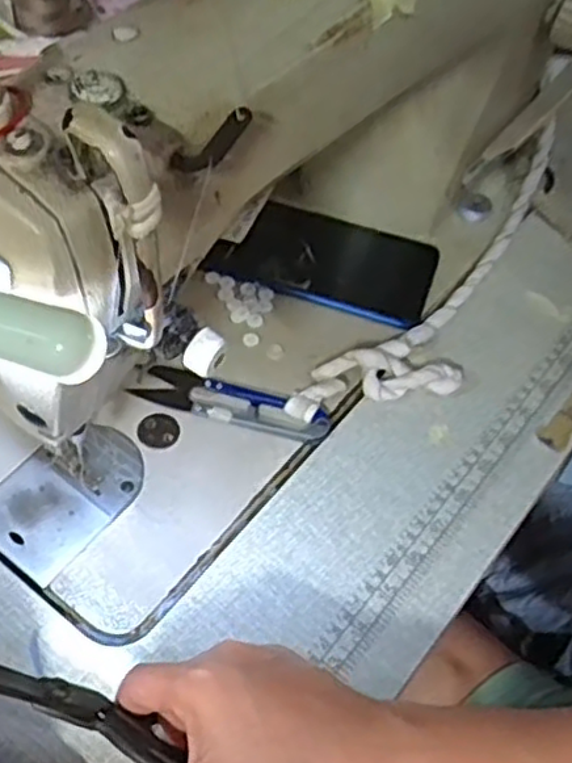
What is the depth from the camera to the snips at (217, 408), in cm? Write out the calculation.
Opposite edges: (136, 379), (328, 432)
Actual span across the line of sight ≈ 11.6 cm
Span in pixels = sqrt((328 - 136)^2 + (432 - 379)^2) = 199 px
Focal length ≈ 800 px
Distance from the camera = focal length * actual span / span in pixels = 800 * 11.6 / 199 = 46.6 cm
